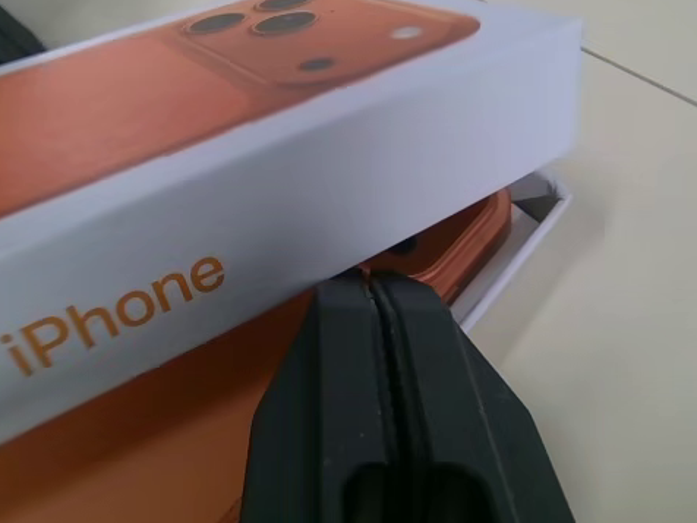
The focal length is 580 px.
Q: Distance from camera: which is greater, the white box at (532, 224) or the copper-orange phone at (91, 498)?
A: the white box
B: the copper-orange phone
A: A
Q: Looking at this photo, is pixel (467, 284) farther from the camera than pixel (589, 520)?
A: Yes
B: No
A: A
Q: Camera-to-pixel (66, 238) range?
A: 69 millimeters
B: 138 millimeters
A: A
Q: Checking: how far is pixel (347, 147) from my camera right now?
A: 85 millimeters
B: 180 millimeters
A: A
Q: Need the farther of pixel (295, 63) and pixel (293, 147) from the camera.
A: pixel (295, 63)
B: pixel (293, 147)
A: A
